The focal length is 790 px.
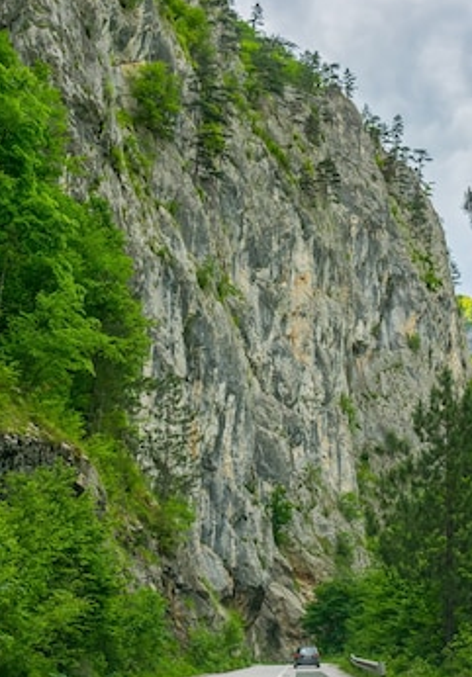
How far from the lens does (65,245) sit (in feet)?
72.9

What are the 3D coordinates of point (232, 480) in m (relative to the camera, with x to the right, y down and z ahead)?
(-0.16, 9.36, 54.93)

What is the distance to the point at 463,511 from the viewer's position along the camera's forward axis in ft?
80.7

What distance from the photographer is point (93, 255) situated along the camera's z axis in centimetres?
2710

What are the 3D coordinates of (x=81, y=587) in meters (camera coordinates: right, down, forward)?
(-3.14, 5.08, 17.50)

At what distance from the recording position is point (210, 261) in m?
56.5

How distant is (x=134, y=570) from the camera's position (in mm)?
26867

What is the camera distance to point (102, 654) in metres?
19.3

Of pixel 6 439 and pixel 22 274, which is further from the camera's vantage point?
pixel 22 274

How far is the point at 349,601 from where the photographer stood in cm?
5817

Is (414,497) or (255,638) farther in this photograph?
(255,638)

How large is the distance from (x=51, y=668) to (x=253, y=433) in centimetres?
4646

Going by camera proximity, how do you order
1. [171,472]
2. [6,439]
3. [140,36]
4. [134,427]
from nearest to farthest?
[6,439] < [134,427] < [171,472] < [140,36]

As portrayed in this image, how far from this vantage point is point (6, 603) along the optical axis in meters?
10.9

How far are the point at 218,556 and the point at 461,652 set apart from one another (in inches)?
1223

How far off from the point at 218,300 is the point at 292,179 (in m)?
25.6

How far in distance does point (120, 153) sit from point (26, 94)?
20273 millimetres

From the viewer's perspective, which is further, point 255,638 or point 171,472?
point 255,638

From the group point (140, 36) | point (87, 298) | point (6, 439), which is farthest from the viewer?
point (140, 36)

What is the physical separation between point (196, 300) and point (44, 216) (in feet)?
94.4

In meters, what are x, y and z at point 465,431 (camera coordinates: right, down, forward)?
(7.55, 3.04, 26.09)

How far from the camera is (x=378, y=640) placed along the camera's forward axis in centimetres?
3205

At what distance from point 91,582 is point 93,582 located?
59 mm
